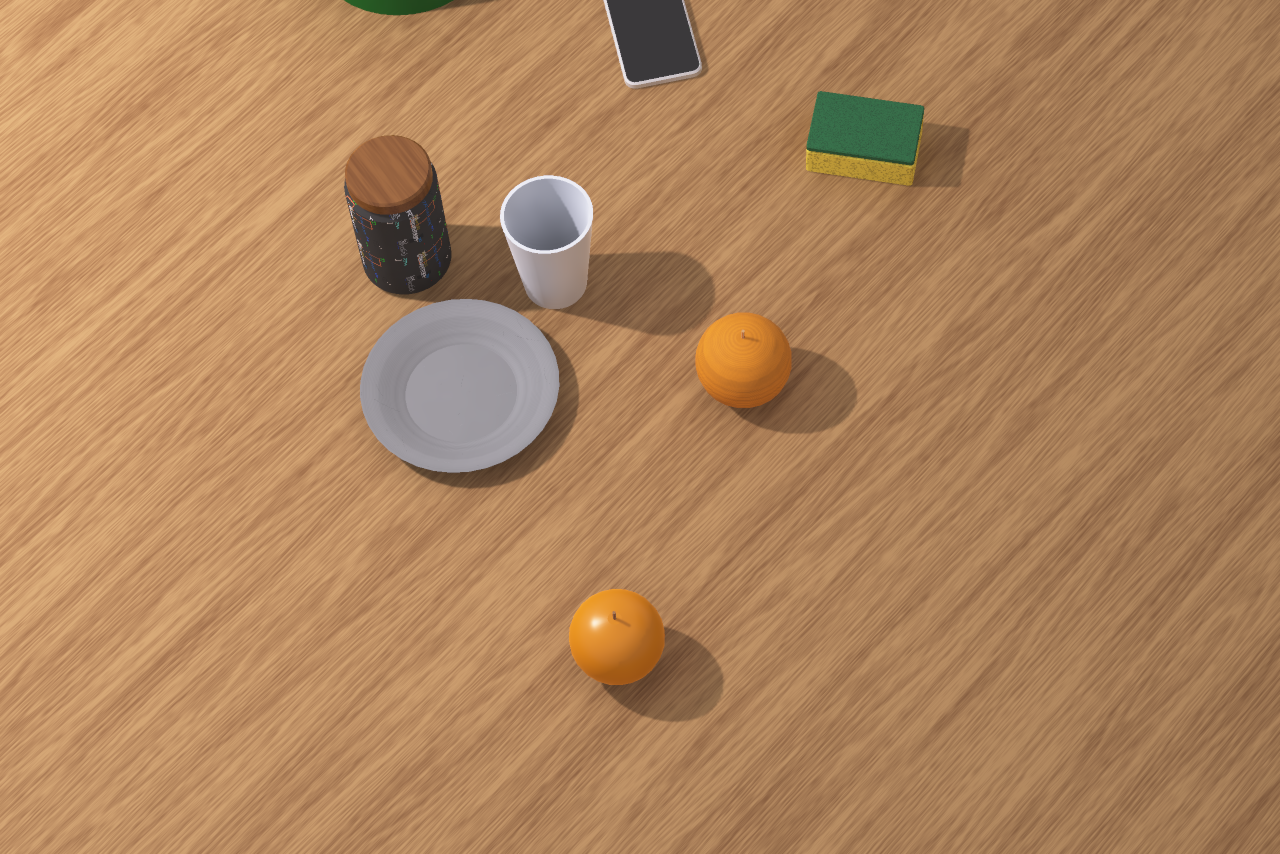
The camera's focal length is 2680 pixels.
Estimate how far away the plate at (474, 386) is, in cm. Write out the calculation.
Real size ≈ 16.2 cm
Opposite edges: (360, 386), (558, 386)
Apparent size = 558 - 360 = 198 px
Depth = focal length * real size / apparent size = 2680 * 16.2 / 198 = 219.3 cm
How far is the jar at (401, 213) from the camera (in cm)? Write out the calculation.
Real size ≈ 7.4 cm
Opposite edges: (352, 223), (442, 205)
Apparent size = sqrt((442 - 352)^2 + (223 - 205)^2) = 92 px
Depth = focal length * real size / apparent size = 2680 * 7.4 / 92 = 215.6 cm
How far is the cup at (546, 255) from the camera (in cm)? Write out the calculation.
Real size ≈ 11.2 cm
Opposite edges: (546, 176), (546, 307)
Apparent size = 307 - 176 = 131 px
Depth = focal length * real size / apparent size = 2680 * 11.2 / 131 = 229.1 cm
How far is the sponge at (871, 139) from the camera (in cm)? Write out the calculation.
Real size ≈ 9.3 cm
Opposite edges: (810, 130), (919, 146)
Apparent size = sqrt((919 - 810)^2 + (146 - 130)^2) = 110 px
Depth = focal length * real size / apparent size = 2680 * 9.3 / 110 = 226.6 cm
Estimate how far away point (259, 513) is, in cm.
215.8
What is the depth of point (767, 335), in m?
2.140
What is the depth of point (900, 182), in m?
2.280
